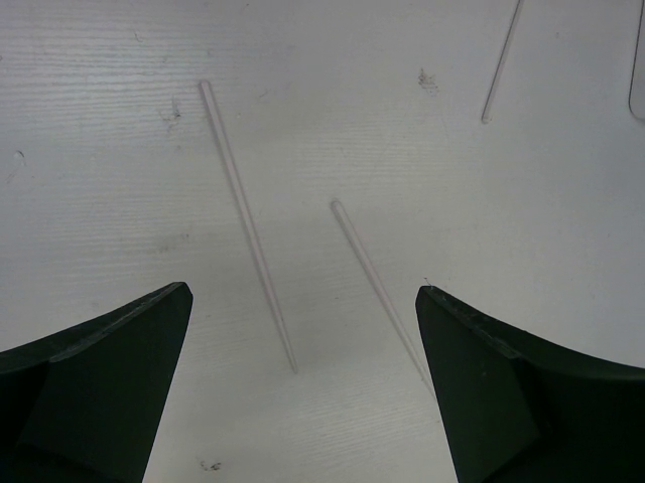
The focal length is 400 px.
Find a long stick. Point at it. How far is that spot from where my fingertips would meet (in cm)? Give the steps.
Where the fingertips would meet: at (303, 292), depth ≈ 14.9 cm
Long stick: at (225, 151), depth ≈ 27.0 cm
Forward = object depth - fingertip depth = 27.0 - 14.9 = 12.1 cm
Right of the fingertips ≈ -5.8 cm
Down from the fingertips ≈ -8.3 cm
Distance = √(forward² + right² + down²) = √(12.1² + (-5.8)² + (-8.3)²) = 15.8 cm
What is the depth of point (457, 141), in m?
0.331
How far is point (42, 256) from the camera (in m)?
0.250
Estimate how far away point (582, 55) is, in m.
0.356
